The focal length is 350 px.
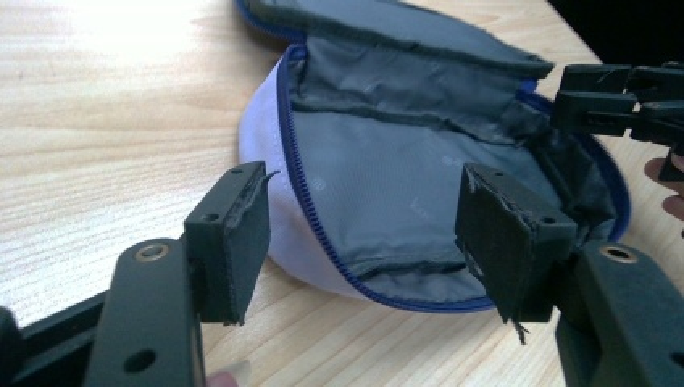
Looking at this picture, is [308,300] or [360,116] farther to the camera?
[360,116]

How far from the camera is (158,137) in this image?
157 mm

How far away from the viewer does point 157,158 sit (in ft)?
0.499

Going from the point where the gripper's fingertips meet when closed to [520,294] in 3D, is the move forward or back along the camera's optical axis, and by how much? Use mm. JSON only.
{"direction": "back", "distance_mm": 30}

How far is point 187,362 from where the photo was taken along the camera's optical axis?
0.158ft

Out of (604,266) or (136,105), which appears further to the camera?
(136,105)

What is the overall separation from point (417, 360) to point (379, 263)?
4.7 centimetres

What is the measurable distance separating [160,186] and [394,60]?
0.471ft

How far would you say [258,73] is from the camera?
0.653 feet

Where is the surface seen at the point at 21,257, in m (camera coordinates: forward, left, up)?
(0.117, 0.108, -0.021)

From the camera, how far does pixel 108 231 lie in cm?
13.2

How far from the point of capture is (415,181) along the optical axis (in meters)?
0.198

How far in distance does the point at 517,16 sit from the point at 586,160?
242 mm

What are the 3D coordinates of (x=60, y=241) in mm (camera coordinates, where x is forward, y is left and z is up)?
(124, 101, -17)

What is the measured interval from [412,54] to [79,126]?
172 mm

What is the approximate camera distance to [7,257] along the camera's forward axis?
11.6cm

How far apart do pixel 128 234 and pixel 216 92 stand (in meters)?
0.085

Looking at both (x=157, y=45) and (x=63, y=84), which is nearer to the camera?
(x=63, y=84)

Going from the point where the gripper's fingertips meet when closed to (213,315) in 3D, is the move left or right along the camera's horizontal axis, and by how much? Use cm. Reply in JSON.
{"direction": "left", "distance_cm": 3.4}

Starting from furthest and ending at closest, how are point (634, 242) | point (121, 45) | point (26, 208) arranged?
point (634, 242) → point (121, 45) → point (26, 208)

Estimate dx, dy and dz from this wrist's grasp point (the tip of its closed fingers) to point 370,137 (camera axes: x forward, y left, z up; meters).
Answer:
(0.090, -0.011, 0.027)

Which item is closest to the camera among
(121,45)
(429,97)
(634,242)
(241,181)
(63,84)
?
(241,181)

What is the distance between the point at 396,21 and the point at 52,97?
0.607 ft

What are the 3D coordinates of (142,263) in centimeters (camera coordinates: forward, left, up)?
(6.9, 3.9, -1.4)

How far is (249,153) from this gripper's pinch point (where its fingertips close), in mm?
64

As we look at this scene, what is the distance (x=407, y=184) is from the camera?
0.635ft

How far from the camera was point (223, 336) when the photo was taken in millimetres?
131
